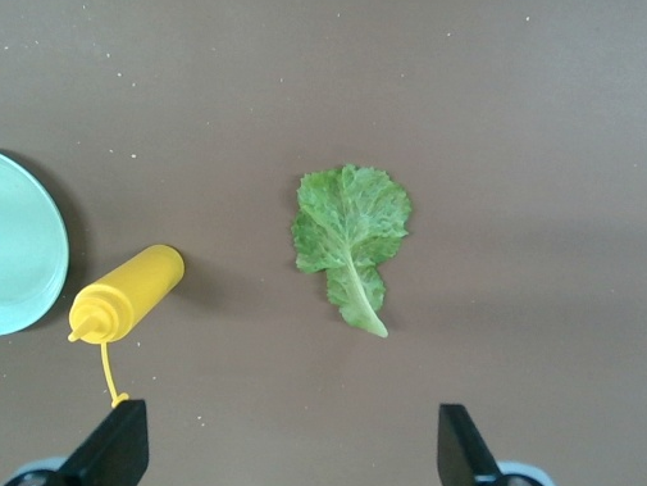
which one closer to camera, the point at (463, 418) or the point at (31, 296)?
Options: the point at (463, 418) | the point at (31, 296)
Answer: the point at (463, 418)
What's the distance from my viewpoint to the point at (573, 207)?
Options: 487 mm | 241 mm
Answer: 487 mm
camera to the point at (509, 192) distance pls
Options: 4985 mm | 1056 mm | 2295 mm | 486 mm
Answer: 486 mm
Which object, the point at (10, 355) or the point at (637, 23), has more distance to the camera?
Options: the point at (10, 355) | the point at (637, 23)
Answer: the point at (10, 355)
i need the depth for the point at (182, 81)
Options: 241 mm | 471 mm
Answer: 471 mm
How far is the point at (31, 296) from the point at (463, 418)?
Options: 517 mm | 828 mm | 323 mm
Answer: 517 mm
